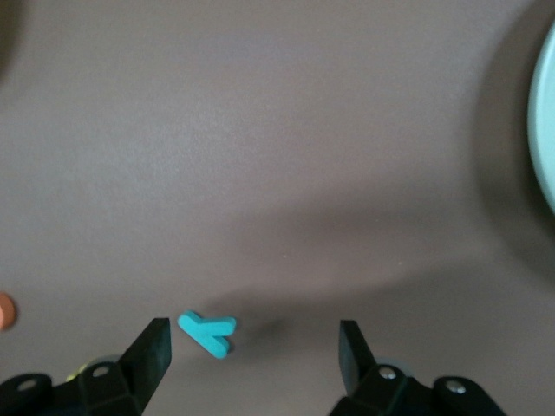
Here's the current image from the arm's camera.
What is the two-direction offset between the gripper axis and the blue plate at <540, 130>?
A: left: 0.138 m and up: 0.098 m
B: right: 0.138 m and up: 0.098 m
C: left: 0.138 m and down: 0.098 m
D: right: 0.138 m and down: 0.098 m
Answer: B: right: 0.138 m and up: 0.098 m
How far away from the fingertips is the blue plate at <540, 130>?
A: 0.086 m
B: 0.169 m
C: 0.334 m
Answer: B: 0.169 m
